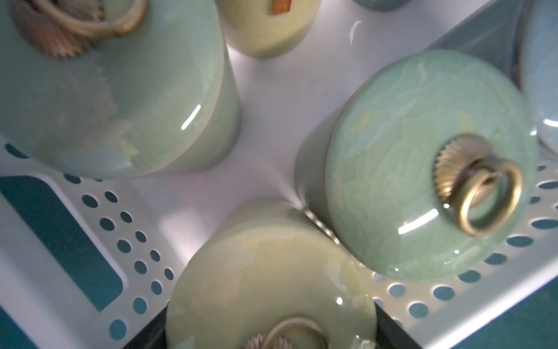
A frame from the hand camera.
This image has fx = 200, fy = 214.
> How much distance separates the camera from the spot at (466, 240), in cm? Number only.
6.4
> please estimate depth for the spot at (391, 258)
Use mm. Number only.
67
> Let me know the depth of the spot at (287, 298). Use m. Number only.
0.062
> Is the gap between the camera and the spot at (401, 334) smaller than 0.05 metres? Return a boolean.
false
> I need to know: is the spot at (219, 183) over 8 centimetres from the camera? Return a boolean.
true
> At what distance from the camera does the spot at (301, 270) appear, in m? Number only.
0.063
